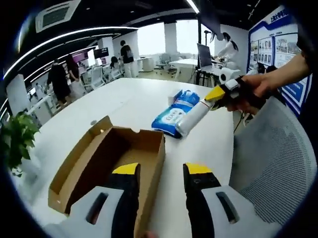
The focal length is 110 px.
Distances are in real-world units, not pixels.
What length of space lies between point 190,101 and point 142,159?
321mm

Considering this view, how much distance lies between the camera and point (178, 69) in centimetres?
227.0

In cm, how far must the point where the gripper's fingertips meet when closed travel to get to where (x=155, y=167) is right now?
7.4

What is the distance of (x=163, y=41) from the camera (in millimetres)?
4075

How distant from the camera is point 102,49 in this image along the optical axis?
272.7cm

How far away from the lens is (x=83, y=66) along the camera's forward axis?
7.609 feet

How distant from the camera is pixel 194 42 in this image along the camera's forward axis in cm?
359.4

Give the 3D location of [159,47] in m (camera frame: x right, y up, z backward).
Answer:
(-0.200, 3.496, -4.337)

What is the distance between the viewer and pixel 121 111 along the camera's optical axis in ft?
1.675

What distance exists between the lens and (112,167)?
0.262 metres

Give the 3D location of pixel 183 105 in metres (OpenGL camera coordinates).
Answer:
(0.090, 0.053, -0.449)

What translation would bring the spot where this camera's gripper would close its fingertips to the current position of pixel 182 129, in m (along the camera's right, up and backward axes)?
(0.040, 0.028, -0.078)

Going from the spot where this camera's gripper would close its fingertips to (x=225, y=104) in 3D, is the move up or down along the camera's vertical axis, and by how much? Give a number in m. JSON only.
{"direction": "up", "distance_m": 0.086}

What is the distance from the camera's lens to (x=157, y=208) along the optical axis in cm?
17.5

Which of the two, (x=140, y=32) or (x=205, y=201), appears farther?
(x=140, y=32)

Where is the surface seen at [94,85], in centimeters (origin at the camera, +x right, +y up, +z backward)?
(-166.0, 80.7, -207.9)

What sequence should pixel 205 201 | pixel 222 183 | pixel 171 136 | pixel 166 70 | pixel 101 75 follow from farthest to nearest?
pixel 166 70, pixel 101 75, pixel 171 136, pixel 222 183, pixel 205 201

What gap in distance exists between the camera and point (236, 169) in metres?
0.233

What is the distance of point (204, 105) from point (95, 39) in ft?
24.744

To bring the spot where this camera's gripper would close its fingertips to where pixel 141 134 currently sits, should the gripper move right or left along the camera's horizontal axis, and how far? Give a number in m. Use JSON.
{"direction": "left", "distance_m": 0.052}

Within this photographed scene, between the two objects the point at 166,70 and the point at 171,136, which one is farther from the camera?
the point at 166,70

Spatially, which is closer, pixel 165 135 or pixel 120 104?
pixel 165 135

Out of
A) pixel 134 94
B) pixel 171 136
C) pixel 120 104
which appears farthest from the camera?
pixel 134 94

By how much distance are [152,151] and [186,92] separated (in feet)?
1.124

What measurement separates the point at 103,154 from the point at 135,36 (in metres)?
6.393

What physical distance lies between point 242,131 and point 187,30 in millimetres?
5051

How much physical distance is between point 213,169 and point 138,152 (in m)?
0.229
